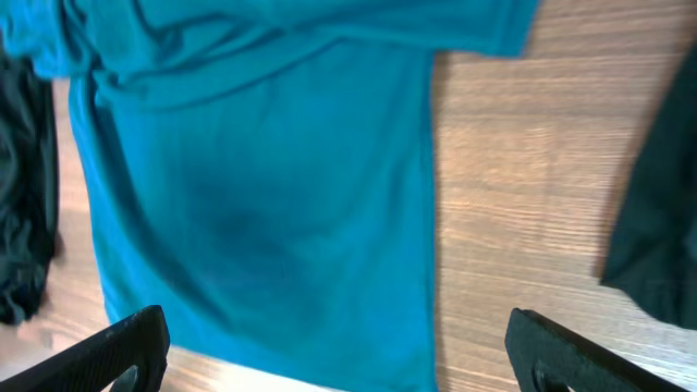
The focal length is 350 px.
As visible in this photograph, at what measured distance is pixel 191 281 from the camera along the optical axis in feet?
1.463

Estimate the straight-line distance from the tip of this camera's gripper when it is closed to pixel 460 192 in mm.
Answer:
226

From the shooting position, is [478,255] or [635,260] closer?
[635,260]

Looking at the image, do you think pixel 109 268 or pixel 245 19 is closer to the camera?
pixel 245 19

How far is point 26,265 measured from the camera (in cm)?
54.0

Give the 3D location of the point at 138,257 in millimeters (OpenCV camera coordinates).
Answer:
(-276, 84, 470)

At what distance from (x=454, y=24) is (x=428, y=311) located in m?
0.245

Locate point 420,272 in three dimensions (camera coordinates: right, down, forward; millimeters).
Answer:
(69, 70, 320)

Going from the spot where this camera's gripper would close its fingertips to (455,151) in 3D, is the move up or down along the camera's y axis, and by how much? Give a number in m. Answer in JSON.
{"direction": "up", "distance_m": 0.071}

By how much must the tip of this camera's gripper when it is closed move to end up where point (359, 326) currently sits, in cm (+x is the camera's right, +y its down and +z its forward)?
(1.5, 9.7, 26.1)

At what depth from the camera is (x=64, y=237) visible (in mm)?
555

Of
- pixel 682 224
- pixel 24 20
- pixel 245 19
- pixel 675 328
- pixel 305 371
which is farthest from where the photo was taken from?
pixel 24 20

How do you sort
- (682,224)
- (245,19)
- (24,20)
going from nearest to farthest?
(682,224)
(245,19)
(24,20)

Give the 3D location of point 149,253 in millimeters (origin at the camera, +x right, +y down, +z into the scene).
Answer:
(-258, 77, 463)

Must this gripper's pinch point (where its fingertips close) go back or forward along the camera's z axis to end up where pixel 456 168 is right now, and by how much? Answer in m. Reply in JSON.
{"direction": "forward", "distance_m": 0.199}

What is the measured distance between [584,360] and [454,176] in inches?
9.37

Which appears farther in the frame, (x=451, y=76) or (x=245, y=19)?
(x=245, y=19)

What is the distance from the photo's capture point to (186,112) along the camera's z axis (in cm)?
40.0

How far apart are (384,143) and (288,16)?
147 mm

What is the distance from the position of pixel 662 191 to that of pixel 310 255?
286 mm

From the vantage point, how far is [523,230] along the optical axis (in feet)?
0.921

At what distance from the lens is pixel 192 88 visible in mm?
388

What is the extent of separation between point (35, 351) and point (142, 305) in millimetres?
373

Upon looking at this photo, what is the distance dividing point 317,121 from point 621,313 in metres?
0.292

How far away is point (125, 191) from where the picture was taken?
46.2 cm

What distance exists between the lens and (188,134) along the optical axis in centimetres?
40.4

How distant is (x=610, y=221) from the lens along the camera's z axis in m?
0.256
